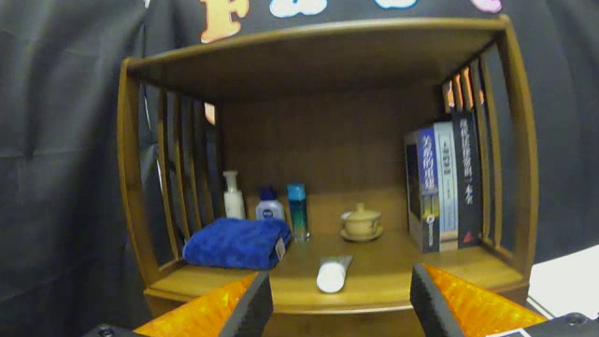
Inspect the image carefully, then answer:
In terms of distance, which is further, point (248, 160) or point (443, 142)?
point (248, 160)

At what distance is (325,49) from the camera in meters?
0.448

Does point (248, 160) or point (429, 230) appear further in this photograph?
point (248, 160)

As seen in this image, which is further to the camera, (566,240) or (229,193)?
(566,240)

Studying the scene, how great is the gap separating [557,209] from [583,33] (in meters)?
1.051

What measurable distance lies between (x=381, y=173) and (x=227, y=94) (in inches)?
16.47

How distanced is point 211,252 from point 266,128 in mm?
380

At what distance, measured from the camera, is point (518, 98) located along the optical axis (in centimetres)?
33.1

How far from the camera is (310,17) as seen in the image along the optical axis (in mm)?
1288

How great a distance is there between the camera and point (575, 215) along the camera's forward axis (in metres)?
1.022

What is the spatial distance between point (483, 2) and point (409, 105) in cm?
105.6

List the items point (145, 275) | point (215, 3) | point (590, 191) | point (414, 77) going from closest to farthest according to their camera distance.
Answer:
1. point (145, 275)
2. point (414, 77)
3. point (590, 191)
4. point (215, 3)

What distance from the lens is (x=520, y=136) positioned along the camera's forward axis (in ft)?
1.091

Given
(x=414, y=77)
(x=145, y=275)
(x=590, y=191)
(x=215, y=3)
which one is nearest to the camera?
(x=145, y=275)

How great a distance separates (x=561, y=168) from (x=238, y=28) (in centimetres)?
175.8

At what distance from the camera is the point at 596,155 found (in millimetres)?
977

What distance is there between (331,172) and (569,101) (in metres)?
1.293

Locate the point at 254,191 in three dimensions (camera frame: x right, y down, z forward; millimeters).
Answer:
(-113, 68, 762)

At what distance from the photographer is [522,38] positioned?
41.05 inches

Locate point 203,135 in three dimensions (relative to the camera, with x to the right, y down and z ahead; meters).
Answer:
(-0.232, -0.087, 0.707)

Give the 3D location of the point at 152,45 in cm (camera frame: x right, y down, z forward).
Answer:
(-81.7, -73.7, 139.5)

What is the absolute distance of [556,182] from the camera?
1.046 meters

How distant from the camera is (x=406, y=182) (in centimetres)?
69.0
